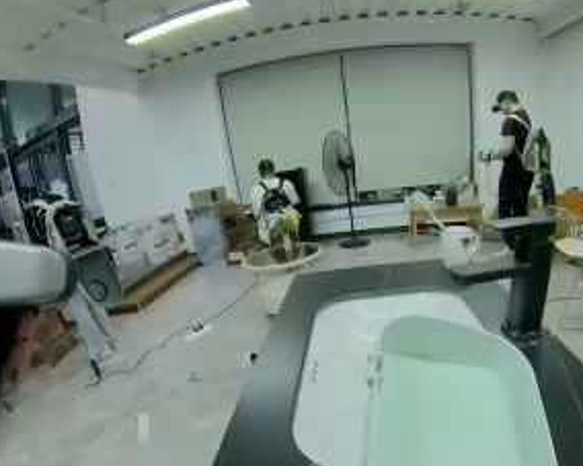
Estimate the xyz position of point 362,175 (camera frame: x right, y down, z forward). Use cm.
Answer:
(98.8, -85.0, 448.4)

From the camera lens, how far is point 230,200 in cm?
467.5

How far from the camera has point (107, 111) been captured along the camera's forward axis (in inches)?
198.70

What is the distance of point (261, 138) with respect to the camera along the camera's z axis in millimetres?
4682

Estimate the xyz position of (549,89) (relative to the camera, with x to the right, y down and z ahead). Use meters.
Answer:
(3.236, -2.193, 3.286)

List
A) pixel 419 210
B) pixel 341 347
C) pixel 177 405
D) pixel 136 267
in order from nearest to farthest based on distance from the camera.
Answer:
pixel 341 347 < pixel 177 405 < pixel 419 210 < pixel 136 267

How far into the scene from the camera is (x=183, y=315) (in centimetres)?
279.7

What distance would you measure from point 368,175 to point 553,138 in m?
2.616

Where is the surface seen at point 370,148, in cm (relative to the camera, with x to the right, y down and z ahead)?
(107.2, -122.1, 438.9)

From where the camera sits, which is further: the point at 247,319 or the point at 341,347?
the point at 247,319

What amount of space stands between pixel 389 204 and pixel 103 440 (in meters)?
3.972

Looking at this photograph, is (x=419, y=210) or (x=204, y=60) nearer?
(x=419, y=210)

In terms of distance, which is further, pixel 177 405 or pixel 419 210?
pixel 419 210

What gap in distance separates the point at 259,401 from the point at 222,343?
6.058 feet

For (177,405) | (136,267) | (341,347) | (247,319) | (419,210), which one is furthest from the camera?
(136,267)

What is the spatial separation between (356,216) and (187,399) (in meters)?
3.286

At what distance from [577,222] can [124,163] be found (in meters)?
6.214

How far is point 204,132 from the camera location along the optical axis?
4769 millimetres

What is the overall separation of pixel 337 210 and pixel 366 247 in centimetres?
74.4

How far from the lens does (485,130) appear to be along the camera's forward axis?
12.339ft

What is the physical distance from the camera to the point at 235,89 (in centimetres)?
462.8

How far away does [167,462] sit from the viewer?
1.118 metres

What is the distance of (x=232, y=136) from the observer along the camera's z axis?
477.3 cm
